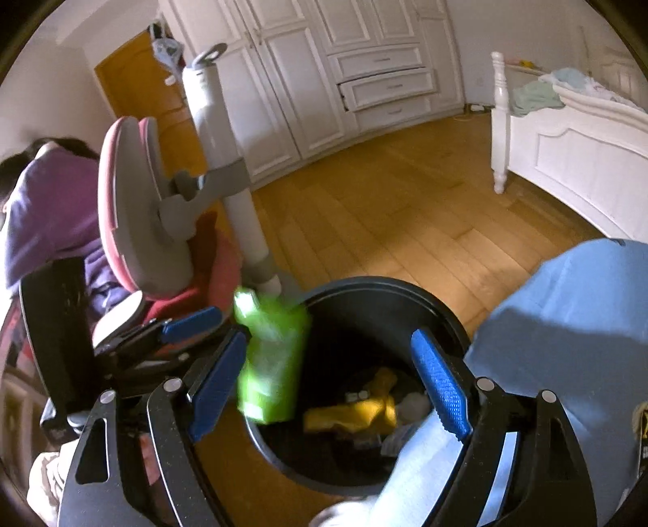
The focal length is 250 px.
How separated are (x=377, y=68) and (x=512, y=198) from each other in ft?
4.467

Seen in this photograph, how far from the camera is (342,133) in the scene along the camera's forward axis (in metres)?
1.699

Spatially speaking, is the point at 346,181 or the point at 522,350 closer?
the point at 522,350

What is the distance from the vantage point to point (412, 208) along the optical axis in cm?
112.5

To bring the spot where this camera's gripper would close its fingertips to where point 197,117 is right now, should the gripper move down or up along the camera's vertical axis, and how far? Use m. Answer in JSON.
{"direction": "up", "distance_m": 0.362}

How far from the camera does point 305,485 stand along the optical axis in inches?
7.33

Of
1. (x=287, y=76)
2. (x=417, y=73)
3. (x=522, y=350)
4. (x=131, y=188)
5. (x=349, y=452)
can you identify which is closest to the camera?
(x=522, y=350)

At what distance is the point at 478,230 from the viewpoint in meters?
0.915

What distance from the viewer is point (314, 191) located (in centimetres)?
149.3

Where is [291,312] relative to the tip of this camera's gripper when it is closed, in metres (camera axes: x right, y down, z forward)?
(-0.032, 0.003, 0.097)

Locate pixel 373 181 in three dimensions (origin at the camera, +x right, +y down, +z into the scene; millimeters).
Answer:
(282, -513, 1382)

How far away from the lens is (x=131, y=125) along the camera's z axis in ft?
0.907

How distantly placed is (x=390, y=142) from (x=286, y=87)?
880 mm

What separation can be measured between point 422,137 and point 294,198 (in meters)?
1.124

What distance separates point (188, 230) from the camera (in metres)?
0.462

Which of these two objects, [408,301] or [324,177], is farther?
[324,177]

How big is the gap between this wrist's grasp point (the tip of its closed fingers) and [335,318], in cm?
27.5

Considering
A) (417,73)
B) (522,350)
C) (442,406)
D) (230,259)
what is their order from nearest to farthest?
(442,406), (522,350), (230,259), (417,73)

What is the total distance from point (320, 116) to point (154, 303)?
1643mm

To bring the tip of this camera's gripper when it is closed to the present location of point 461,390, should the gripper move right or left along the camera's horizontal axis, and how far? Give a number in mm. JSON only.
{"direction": "right", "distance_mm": 46}

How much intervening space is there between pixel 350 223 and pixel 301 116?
962 millimetres

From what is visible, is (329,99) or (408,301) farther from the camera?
(329,99)

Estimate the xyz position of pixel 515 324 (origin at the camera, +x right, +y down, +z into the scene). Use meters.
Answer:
(0.138, 0.039, 0.140)

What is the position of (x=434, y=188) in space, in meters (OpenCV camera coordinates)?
(0.574, -0.426, 1.179)

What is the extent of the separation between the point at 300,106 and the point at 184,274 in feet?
4.903

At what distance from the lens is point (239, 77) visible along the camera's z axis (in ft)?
3.897

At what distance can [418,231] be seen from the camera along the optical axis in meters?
1.013
